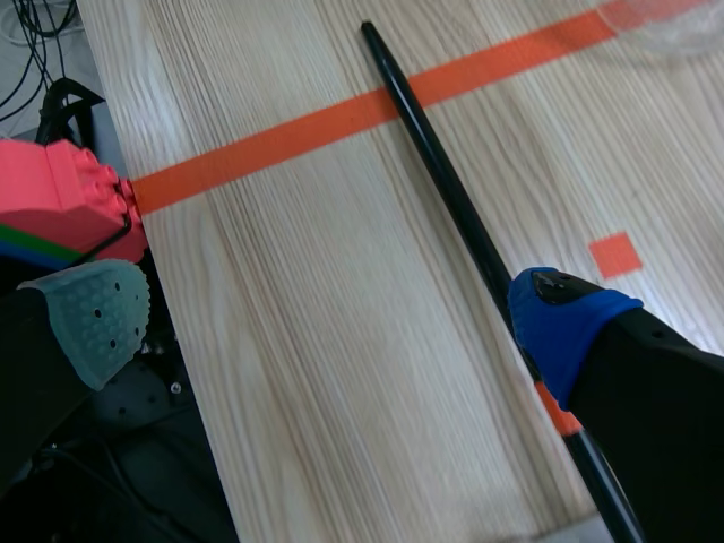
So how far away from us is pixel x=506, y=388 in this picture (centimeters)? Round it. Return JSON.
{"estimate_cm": 20}
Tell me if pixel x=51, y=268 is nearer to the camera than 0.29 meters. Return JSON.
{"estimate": true}
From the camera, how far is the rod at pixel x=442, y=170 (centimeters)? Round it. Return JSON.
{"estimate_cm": 21}
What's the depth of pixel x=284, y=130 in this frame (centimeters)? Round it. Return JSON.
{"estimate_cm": 23}
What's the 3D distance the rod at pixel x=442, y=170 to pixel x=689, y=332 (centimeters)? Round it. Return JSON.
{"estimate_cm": 13}
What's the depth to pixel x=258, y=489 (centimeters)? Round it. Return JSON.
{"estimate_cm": 19}
